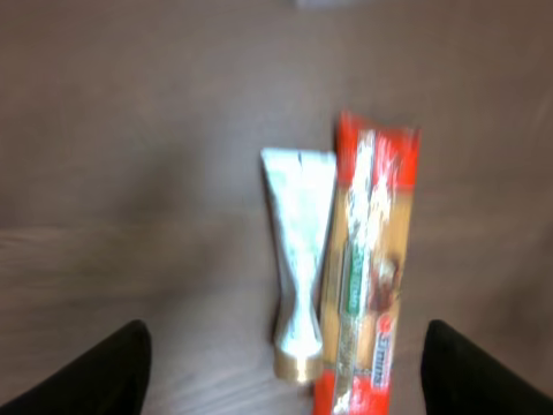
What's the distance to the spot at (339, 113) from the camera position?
35.7 centimetres
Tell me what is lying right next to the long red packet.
A pale tube with a gold cap
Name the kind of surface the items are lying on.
A dark brown, wood-like surface
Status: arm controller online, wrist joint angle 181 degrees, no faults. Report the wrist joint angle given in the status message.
181 degrees
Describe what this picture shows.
A blurry view of a pale tube with a gold cap lying beside a long red and yellowish packet on a brown surface, with dark gripper tips at the lower edges.
